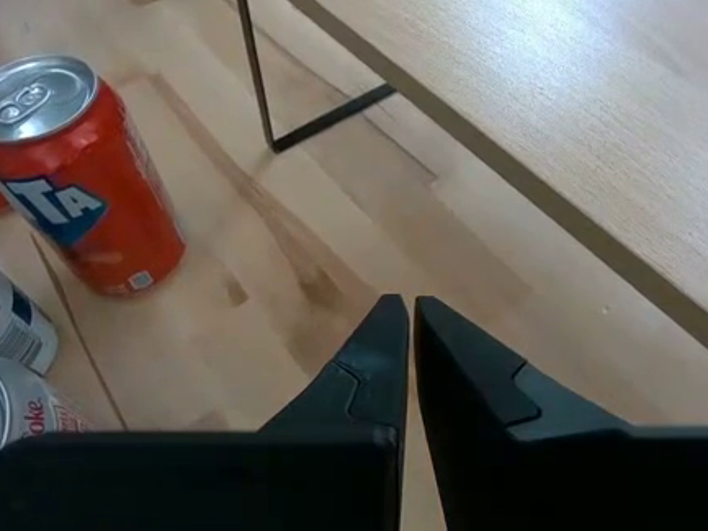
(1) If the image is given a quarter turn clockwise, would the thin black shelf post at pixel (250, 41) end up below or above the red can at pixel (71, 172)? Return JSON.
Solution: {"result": "below"}
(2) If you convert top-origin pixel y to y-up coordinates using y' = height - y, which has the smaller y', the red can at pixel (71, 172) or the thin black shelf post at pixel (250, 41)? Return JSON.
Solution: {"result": "the red can"}
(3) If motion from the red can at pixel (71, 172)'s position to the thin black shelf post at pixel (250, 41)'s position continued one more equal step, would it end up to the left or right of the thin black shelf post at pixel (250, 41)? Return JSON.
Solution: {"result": "right"}
